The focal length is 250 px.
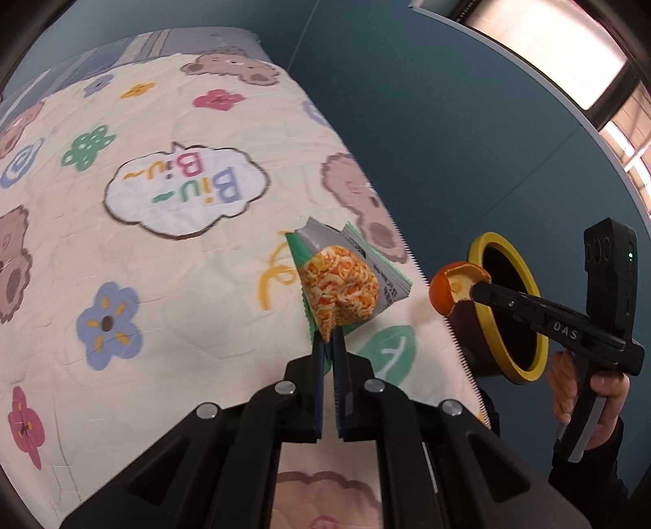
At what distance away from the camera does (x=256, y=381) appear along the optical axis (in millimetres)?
180

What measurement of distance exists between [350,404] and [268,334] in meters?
0.142

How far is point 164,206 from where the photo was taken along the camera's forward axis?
21.6 centimetres

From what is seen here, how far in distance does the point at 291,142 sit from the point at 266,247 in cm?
17.9

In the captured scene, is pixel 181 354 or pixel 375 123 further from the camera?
pixel 375 123

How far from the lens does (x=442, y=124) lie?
547 millimetres

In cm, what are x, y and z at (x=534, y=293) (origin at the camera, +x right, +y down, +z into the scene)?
(44.0, 3.5, 38.8)

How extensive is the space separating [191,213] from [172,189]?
44 millimetres

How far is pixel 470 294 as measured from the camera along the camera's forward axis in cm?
18.8

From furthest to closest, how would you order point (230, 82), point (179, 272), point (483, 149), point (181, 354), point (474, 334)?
point (483, 149) > point (230, 82) > point (474, 334) > point (179, 272) > point (181, 354)

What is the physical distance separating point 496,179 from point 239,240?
585mm

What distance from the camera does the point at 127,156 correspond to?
0.216m

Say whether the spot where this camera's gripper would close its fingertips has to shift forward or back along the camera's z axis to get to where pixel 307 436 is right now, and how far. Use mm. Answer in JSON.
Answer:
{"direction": "back", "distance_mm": 70}

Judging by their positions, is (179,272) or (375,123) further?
(375,123)

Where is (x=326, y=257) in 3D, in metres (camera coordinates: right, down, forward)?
(0.000, -0.007, 0.092)

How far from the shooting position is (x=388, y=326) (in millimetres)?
236

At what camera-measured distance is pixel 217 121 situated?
0.286 metres

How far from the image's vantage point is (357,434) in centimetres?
6.1

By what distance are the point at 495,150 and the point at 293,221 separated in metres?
0.543

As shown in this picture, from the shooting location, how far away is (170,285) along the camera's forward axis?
191mm

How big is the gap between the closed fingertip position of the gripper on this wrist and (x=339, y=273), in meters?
0.052

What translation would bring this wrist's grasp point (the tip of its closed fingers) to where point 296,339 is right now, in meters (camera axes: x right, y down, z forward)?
(-0.024, 0.017, 0.073)

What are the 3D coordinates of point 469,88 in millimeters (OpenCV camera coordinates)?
(378, -492, 432)

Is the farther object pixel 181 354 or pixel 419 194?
pixel 419 194

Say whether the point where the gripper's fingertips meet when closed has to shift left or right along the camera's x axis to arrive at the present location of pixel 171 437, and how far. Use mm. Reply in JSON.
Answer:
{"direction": "left", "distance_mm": 41}

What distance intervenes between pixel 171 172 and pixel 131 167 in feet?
0.203

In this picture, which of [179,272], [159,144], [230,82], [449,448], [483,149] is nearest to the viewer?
[449,448]
